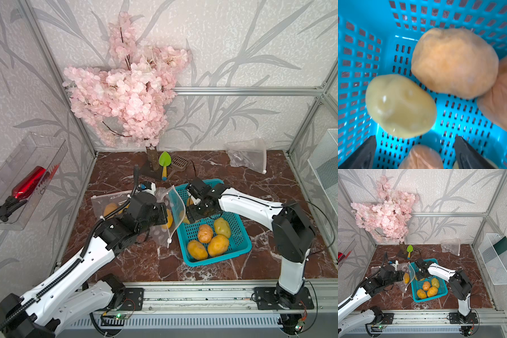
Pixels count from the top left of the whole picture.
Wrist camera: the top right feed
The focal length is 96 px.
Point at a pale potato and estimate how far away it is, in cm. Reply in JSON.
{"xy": [399, 105], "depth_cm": 10.3}
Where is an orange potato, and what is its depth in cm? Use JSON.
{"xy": [421, 157], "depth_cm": 13.0}
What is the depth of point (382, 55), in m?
0.14
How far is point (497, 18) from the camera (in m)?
0.08
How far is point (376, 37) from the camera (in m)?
0.12
